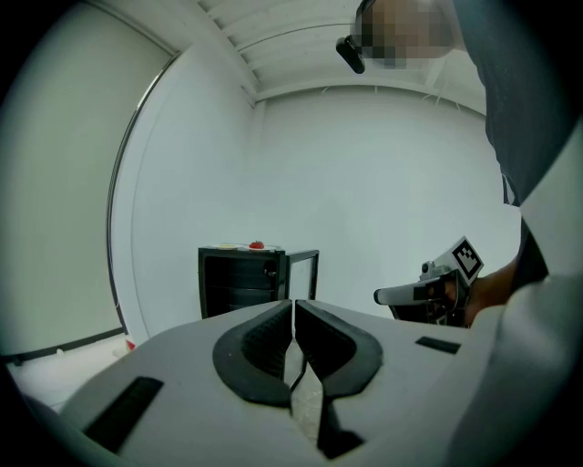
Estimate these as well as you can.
Which one is deeper in the image, the surface at (380, 235) or the surface at (256, 153)? Reply in plain English.
Answer:
That's the surface at (256, 153).
What's the z-distance of the surface at (318, 108) from the camera? Reply in plain English.
Answer:
It's 1.23 m away.
Please report the distance between the lens and the surface at (361, 129). Reply in plain English.
Answer:
1.14 m, roughly.
What's the distance from my viewpoint to the surface at (299, 140)? Reply in plain English.
Answer:
Approximately 1.26 m.
In this image, is the surface at (291, 210) over 0.8 m away from the camera?
Answer:
Yes.
Along the viewing direction, how far away is the surface at (361, 205)? Reply in plain English.
Answer:
About 1.13 m from the camera.
